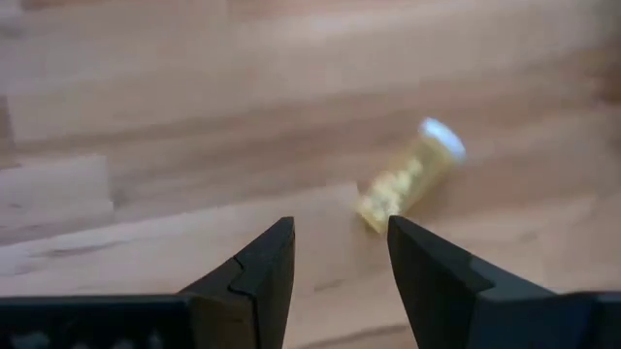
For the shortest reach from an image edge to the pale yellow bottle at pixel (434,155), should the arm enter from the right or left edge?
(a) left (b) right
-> b
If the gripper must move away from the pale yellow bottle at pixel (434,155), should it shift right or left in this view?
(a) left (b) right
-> a
